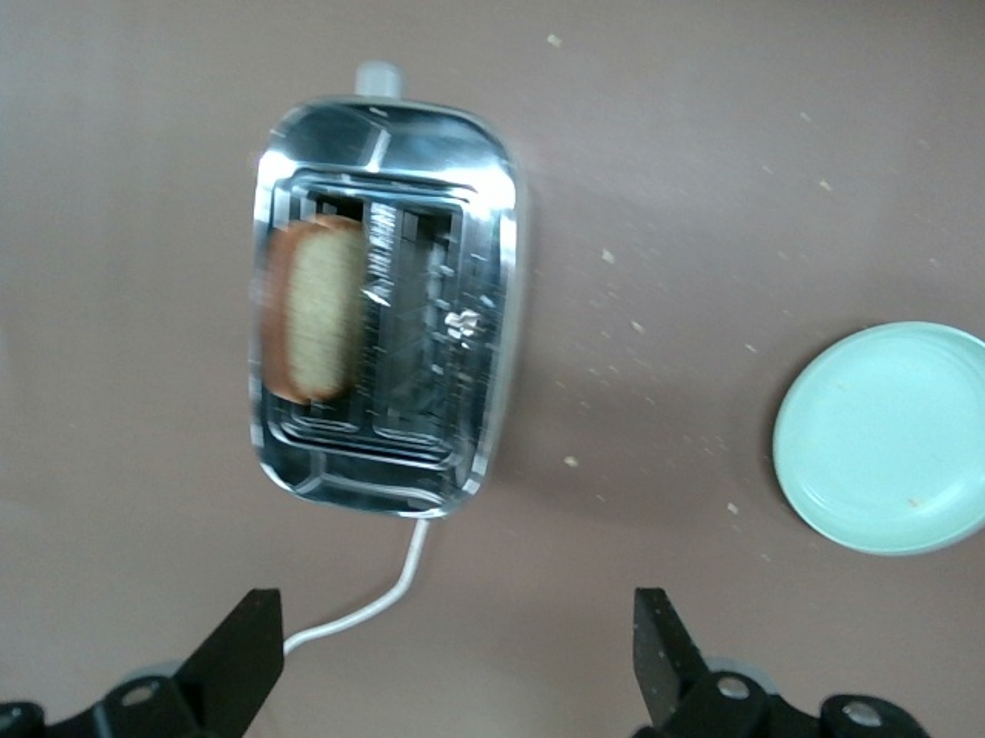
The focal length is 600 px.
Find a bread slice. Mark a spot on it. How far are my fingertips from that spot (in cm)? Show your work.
Where the fingertips would meet: at (460, 601), depth ≈ 16.4 cm
Bread slice: at (313, 311), depth ≈ 32.9 cm
Forward = object depth − fingertip depth = 32.9 − 16.4 = 16.5 cm
Right of the fingertips ≈ -9.2 cm
Down from the fingertips ≈ -9.8 cm
Straight-line distance = √(forward² + right² + down²) = √(16.5² + (-9.2)² + (-9.8)²) = 21.3 cm
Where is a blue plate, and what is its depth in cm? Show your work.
Position in the image: (881, 423)
Opposite edges: (879, 326), (879, 552)
Apparent size = 552 − 326 = 226 px
Actual size ≈ 19.8 cm
Distance from the camera = focal length × actual size / apparent size = 600 × 19.8 / 226 = 52.6 cm
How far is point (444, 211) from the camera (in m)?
0.336
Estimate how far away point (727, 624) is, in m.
0.558
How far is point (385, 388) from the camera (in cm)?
35.9
